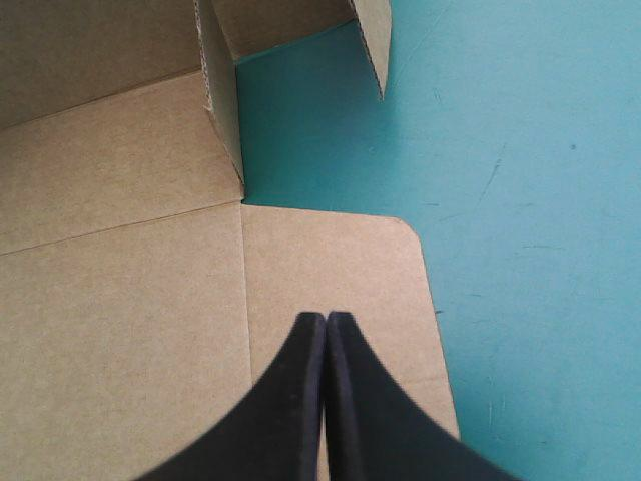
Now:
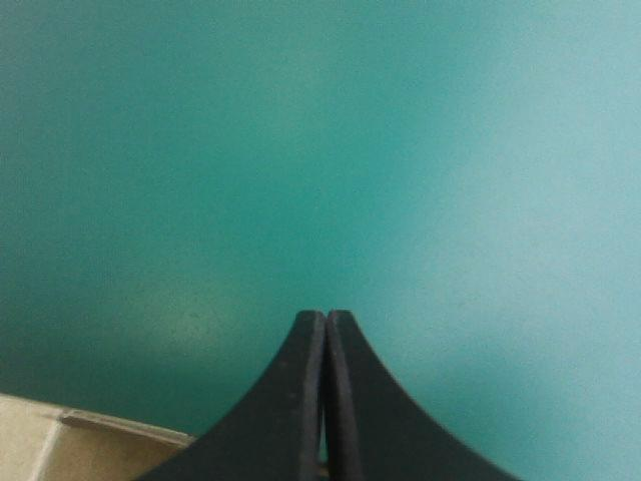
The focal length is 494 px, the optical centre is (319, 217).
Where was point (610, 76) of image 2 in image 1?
out of view
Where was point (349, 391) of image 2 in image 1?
on the gripper
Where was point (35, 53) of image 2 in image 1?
out of view
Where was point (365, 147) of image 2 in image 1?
out of view
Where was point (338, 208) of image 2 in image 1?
out of view
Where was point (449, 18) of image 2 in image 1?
out of view
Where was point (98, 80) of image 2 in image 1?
out of view
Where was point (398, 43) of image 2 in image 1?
out of view
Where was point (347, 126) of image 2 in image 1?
out of view
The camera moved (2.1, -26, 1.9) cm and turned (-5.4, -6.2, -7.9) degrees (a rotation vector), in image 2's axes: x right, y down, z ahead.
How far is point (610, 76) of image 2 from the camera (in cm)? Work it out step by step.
Same point in image 1: out of view, so can't triangulate
Depth ~ 29.0 cm
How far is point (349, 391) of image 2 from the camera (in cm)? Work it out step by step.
Same point in image 1: it moves with the camera, so can't triangulate
Depth ~ 8.4 cm
